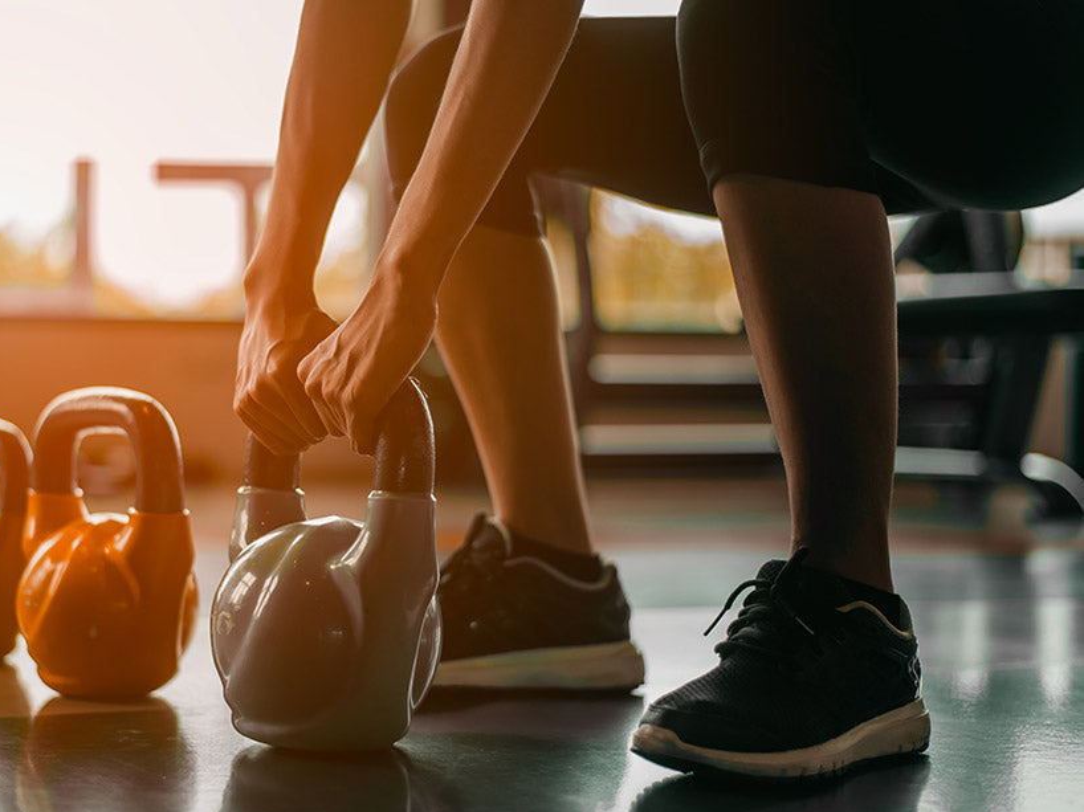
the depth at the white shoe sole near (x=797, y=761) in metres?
1.38 m

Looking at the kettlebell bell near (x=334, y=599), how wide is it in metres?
0.16 m

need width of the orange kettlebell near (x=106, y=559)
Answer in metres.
0.14 m

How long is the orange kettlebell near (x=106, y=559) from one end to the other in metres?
0.26 m

